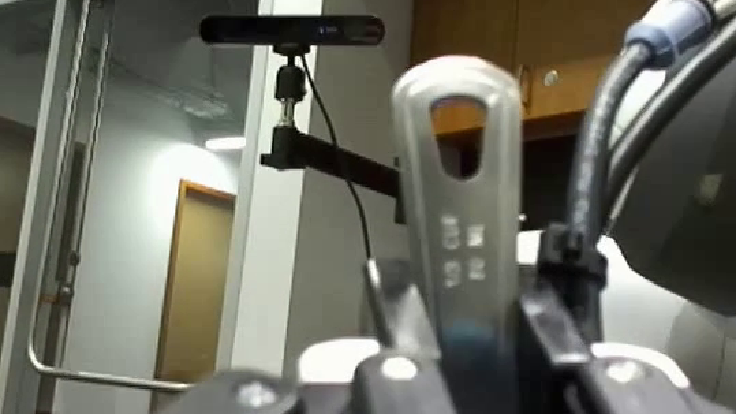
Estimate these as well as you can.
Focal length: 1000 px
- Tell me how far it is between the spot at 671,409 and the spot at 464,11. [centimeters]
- around 285.5 cm
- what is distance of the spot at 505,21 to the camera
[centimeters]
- around 281.2 cm
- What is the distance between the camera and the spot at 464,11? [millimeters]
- around 2908 mm
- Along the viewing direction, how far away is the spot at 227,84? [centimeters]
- around 394.3 cm
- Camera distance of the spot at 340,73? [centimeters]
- around 280.2 cm
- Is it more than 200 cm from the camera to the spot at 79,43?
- yep
